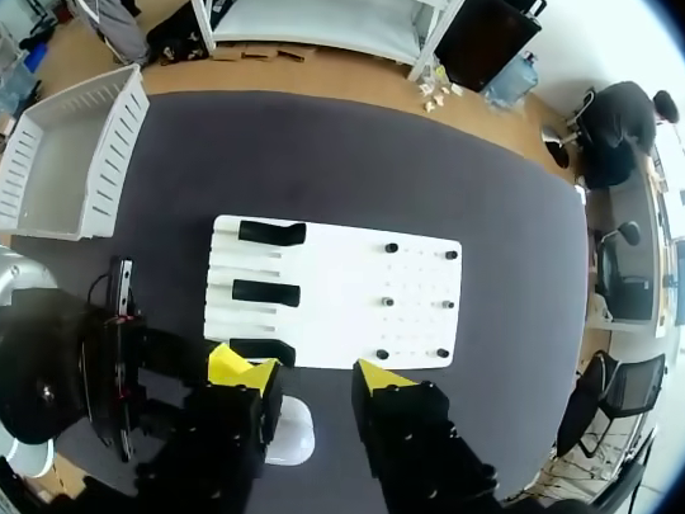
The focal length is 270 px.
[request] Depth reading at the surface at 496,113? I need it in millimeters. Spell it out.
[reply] one thousand two hundred ninety-nine millimetres
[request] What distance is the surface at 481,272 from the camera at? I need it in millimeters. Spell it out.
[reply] three hundred thirty millimetres
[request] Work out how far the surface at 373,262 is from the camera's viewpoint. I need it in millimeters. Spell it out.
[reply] two hundred ninety-eight millimetres
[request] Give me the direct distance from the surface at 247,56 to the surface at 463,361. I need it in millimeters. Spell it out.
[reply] one thousand five hundred ninety-four millimetres
